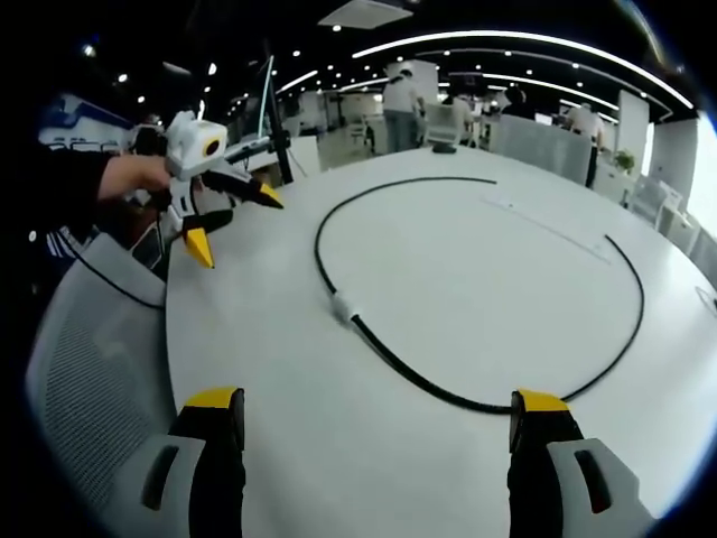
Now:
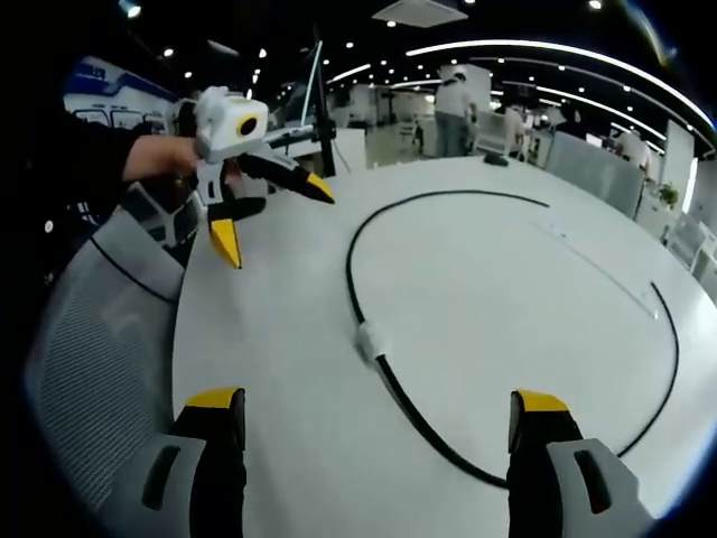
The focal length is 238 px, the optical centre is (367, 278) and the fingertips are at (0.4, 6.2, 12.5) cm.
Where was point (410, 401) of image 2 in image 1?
[389, 351]
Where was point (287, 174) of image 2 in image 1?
[244, 186]
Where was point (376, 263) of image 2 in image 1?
[343, 250]
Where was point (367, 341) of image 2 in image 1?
[341, 305]
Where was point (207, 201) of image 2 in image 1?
[182, 213]
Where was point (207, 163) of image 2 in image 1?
[179, 180]
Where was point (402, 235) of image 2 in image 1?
[363, 223]
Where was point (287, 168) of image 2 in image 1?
[243, 181]
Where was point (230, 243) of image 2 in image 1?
[203, 246]
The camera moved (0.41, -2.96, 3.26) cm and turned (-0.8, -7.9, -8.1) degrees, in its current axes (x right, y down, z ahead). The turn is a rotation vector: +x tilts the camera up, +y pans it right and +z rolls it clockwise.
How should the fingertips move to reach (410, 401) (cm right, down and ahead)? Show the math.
In image 1: (389, 351)
Lens distortion: too large to triangulate
Estimated depth ≈ 15.5 cm
Right of the camera ≈ 3.1 cm
Down from the camera ≈ 9.0 cm
From the fingertips = (right, down, depth) − fingertips = (3.1, 9.0, 15.5) − (0.4, 6.2, 12.5) = (2.7, 2.8, 3.0) cm
Between the fingers? no
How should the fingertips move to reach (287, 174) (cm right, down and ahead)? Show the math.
In image 1: (244, 186)
Lens distortion: too large to triangulate
Estimated depth ≈ 26.7 cm
Right of the camera ≈ -10.1 cm
Down from the camera ≈ -13.1 cm
From the fingertips = (right, down, depth) − fingertips = (-10.1, -13.1, 26.7) − (0.4, 6.2, 12.5) = (-10.5, -19.3, 14.2) cm
Between the fingers? no
